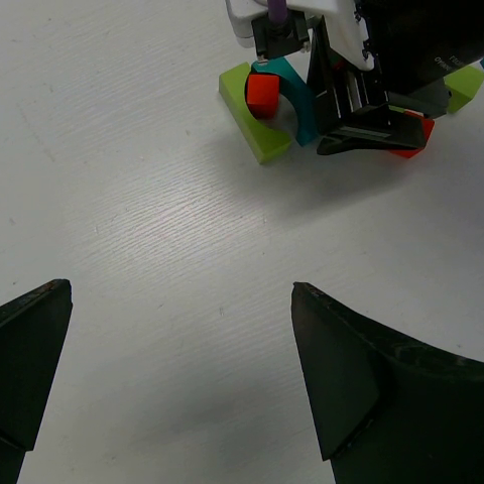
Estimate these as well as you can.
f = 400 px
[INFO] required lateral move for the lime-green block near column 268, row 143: Right.
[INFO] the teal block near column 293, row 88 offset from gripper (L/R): Right 8.4 cm.
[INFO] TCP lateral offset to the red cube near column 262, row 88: Right 5.9 cm.
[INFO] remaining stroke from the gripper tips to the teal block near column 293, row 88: 21.3 cm.
